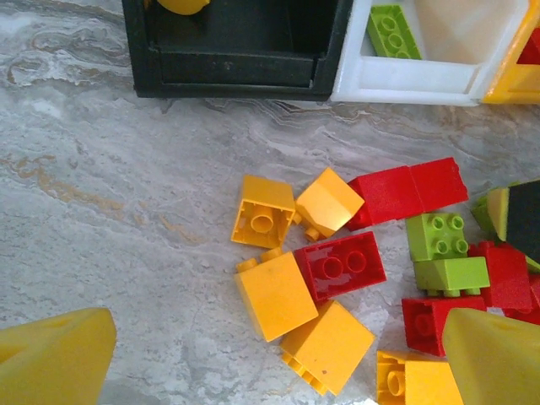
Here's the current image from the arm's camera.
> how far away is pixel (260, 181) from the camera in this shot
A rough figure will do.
20 cm
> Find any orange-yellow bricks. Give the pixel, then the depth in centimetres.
(274, 295), 18 cm
